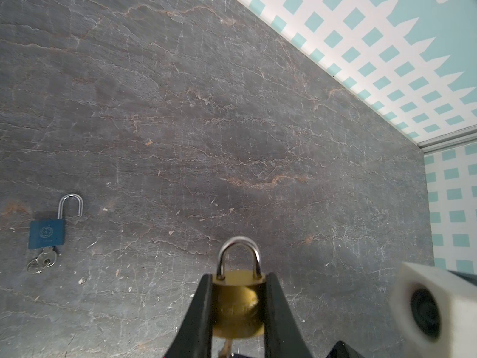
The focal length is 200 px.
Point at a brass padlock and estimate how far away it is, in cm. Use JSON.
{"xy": [236, 286], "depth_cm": 8.1}
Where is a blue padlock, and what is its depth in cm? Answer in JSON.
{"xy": [46, 230], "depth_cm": 19.2}
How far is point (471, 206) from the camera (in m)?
0.522
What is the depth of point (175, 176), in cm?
26.8
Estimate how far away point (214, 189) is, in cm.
28.9
